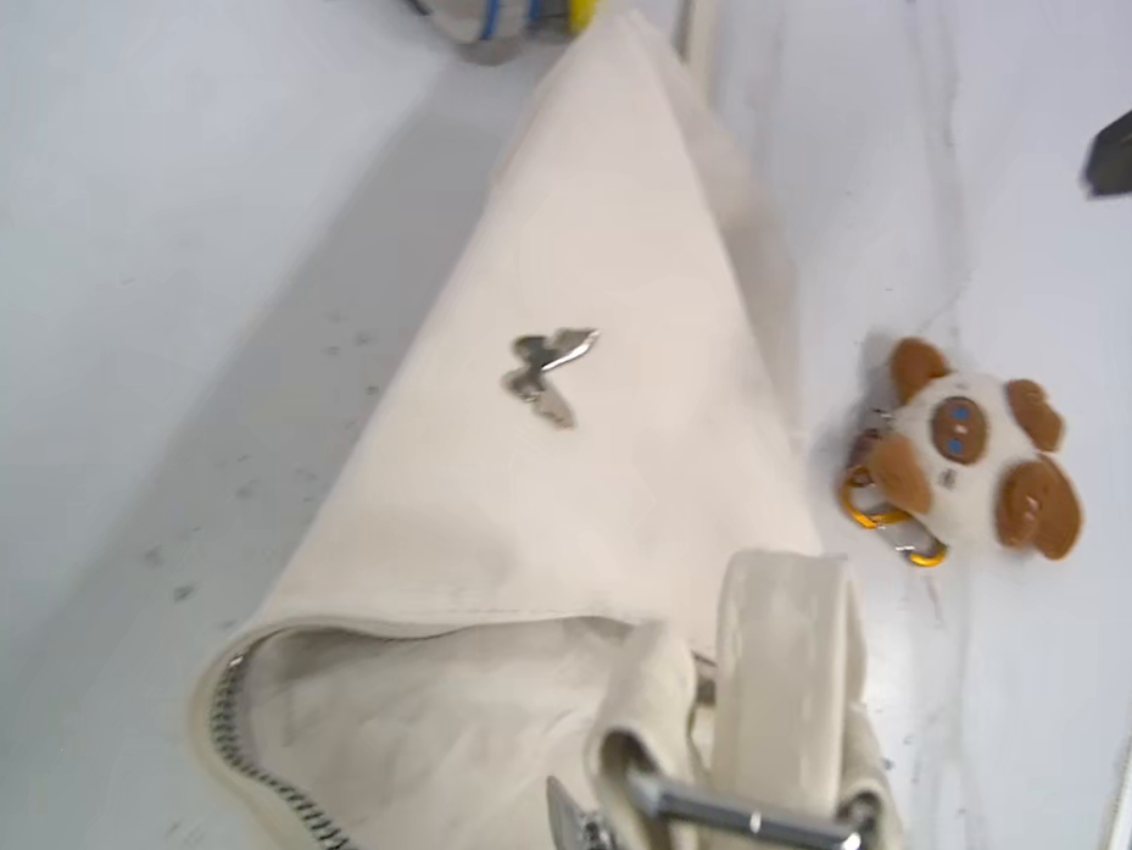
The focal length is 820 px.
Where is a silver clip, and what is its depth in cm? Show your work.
Pixel: (669, 803)
Edges: (627, 788), (871, 833)
Apparent size = √((871 − 627)² + (833 − 788)²) = 248 px
True size ≈ 2.3 cm
Depth = focal length × true size ÷ apparent size = 820 × 2.3 ÷ 248 = 7.6 cm
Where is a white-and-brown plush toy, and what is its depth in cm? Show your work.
Pixel: (962, 467)
Edges: (891, 426), (1077, 497)
Apparent size = √((1077 − 891)² + (497 − 426)²) = 199 px
True size ≈ 8.0 cm
Depth = focal length × true size ÷ apparent size = 820 × 8.0 ÷ 199 = 33.0 cm
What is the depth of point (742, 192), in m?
0.337
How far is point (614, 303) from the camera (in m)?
0.238
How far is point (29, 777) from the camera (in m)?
0.219
